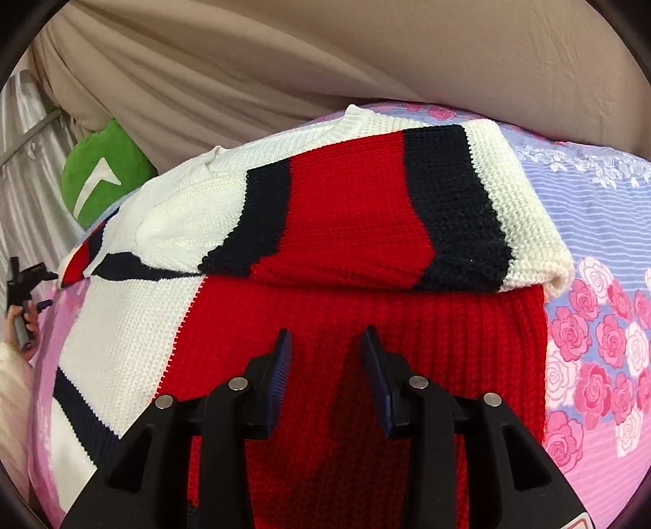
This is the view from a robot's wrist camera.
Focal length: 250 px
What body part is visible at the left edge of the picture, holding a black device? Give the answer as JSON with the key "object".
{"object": "hand"}

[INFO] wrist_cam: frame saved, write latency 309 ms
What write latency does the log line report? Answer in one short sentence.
The write latency was 309 ms.

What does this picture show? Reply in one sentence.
A black two-fingered gripper reaches towards a knitted garment in red, white and black, lying on a flower-patterned cloth, with a green object and a hand holding a black device off to the left.

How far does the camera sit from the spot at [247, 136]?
399mm

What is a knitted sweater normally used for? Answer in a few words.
Keeping the upper body warm

